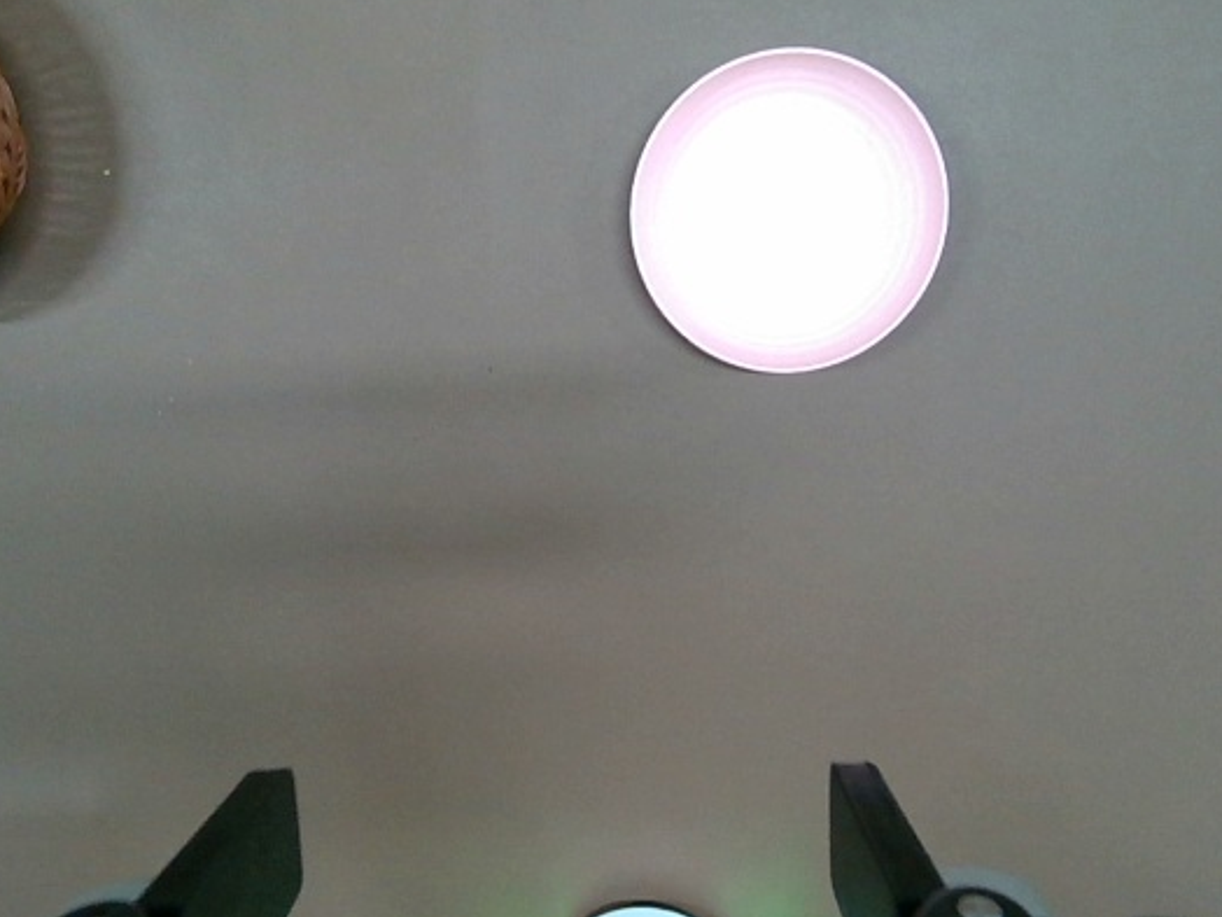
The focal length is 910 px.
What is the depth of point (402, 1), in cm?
56.9
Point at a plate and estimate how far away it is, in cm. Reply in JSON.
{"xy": [791, 190], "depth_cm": 57.3}
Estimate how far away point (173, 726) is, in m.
0.705
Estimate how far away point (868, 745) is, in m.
0.671
